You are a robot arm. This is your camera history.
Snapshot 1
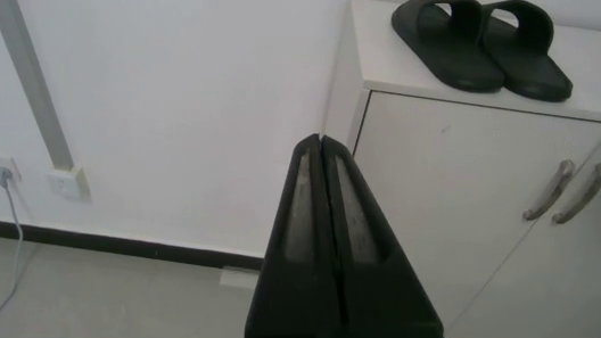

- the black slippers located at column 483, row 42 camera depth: 17.9 inches
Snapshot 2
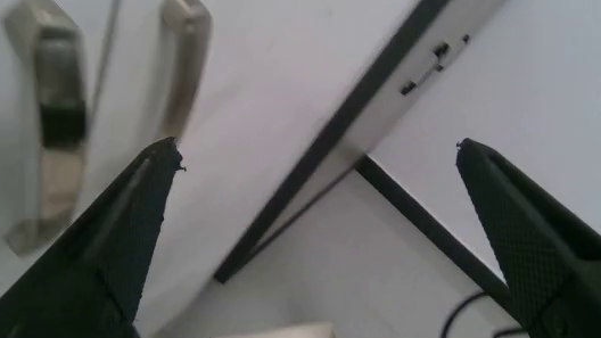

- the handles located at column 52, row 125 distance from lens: 5.0 inches
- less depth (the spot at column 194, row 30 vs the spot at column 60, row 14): the spot at column 60, row 14
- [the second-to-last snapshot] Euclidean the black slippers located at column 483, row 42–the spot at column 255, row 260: 31.0 inches
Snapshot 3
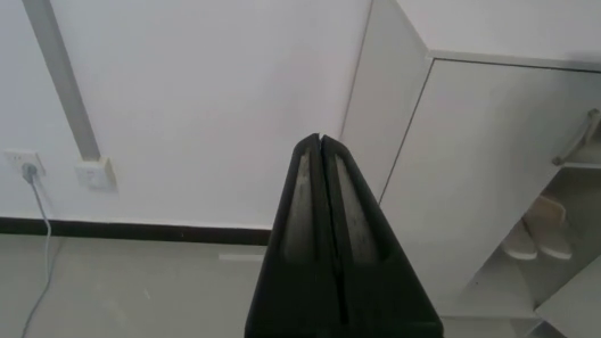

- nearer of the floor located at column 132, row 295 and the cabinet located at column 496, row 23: the cabinet
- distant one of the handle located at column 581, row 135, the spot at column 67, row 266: the spot at column 67, row 266
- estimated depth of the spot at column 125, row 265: 40.0 inches
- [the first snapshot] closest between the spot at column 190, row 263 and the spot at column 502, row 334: the spot at column 502, row 334
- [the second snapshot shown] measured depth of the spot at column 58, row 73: 4.6 inches
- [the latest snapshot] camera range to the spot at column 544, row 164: 22.3 inches
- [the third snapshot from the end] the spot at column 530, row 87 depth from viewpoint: 15.2 inches
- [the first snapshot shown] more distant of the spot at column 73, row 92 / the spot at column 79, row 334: the spot at column 79, row 334
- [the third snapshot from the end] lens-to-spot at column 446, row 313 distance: 26.1 inches
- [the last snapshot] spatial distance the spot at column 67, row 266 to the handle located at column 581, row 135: 46.7 inches
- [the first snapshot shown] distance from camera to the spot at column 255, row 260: 40.4 inches
